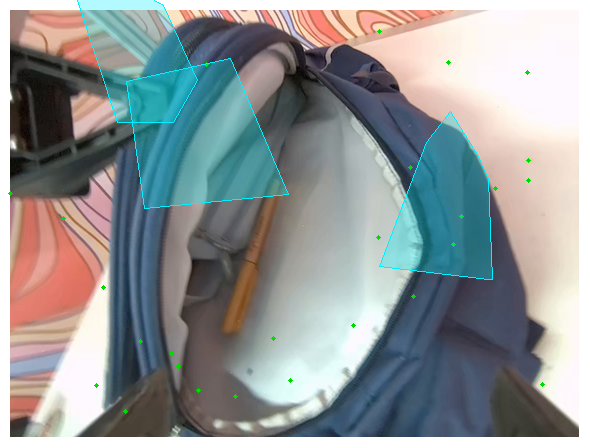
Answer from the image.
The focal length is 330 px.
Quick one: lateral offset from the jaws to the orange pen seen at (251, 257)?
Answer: Best guess: 71 millimetres left.
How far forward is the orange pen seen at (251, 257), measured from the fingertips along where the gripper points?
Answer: Close to 191 millimetres.
